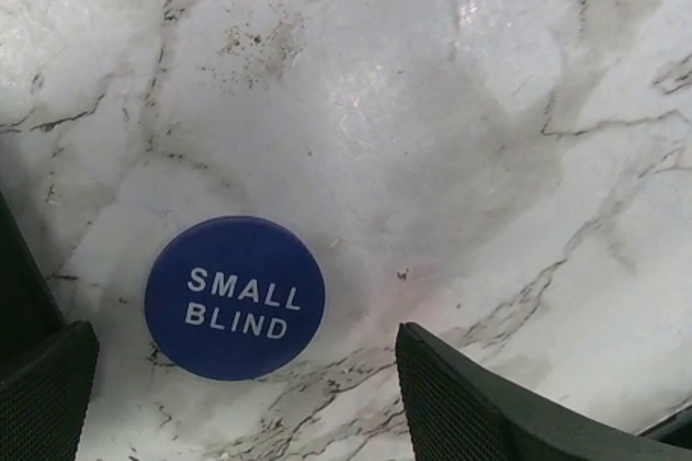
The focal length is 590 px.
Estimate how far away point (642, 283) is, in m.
0.179
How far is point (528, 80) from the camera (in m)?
0.148
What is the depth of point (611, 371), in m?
0.191
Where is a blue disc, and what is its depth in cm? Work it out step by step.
Position in the image: (237, 289)
Edges: (145, 298), (324, 298)
Size in pixels = 324 - 145 = 179 px
True size: about 4.7 cm
Distance = focal length * true size / size in pixels = 590 * 4.7 / 179 = 15.5 cm
